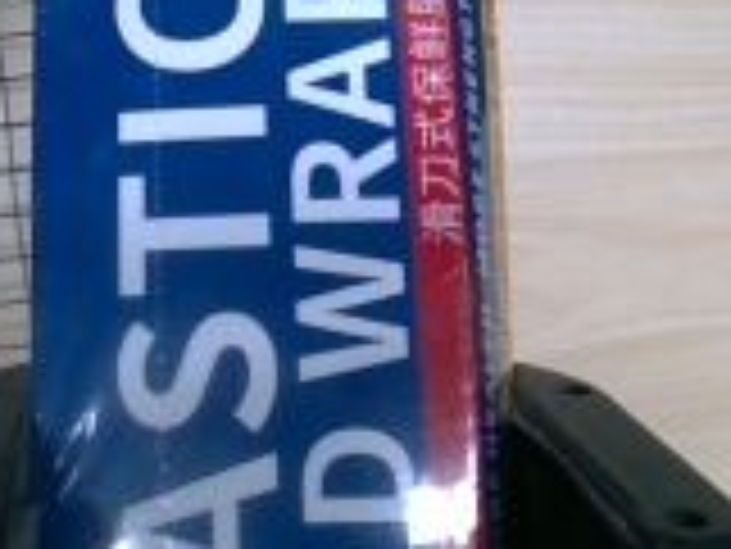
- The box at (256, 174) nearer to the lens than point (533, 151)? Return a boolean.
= True
